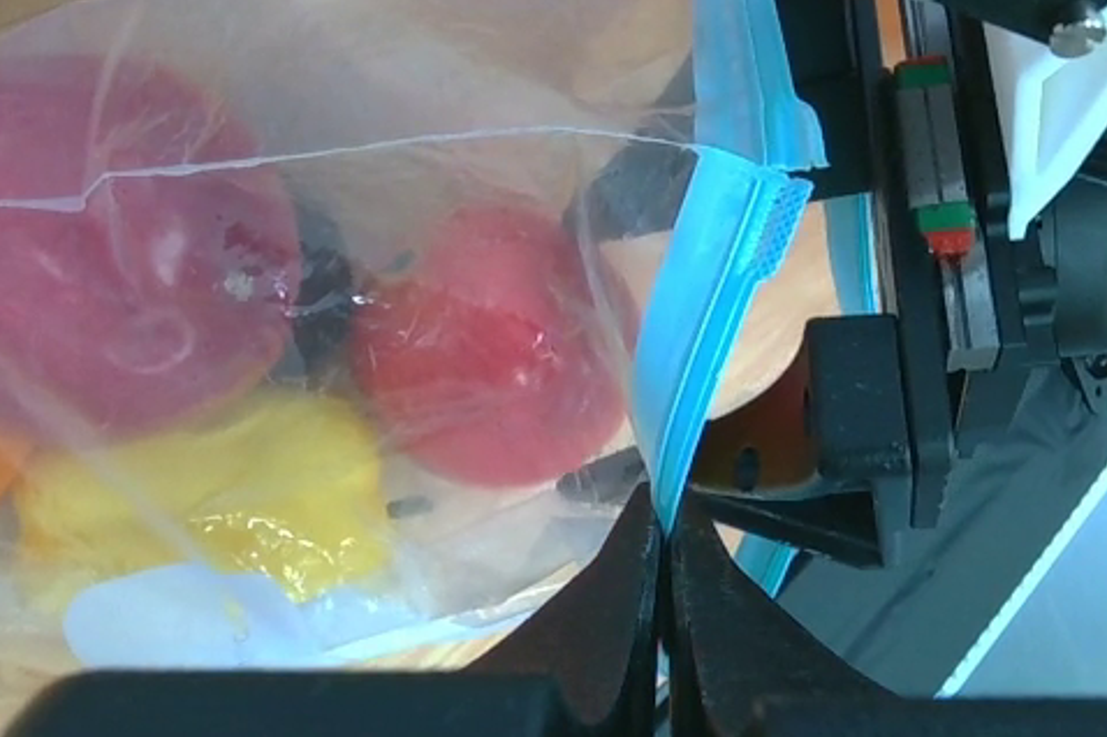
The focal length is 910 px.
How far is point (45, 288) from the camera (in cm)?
23.3
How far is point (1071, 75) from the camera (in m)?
0.112
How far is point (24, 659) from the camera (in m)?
0.245
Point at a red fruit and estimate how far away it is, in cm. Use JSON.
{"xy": [112, 311], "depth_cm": 23.9}
